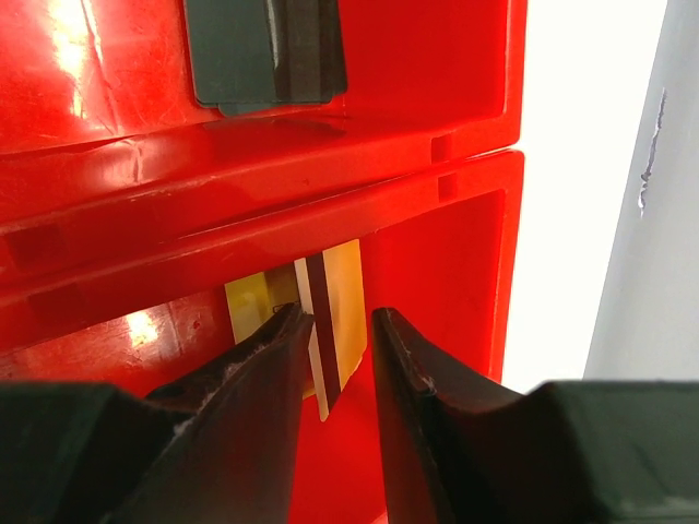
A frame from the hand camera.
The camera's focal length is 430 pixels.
Question: Tell me: the spot at pixel (650,468) or the spot at pixel (653,71), which is nearer the camera?
Answer: the spot at pixel (650,468)

Question: Can you see the black card? Yes or no?
Answer: yes

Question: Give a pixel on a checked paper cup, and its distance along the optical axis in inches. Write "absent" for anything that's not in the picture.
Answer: absent

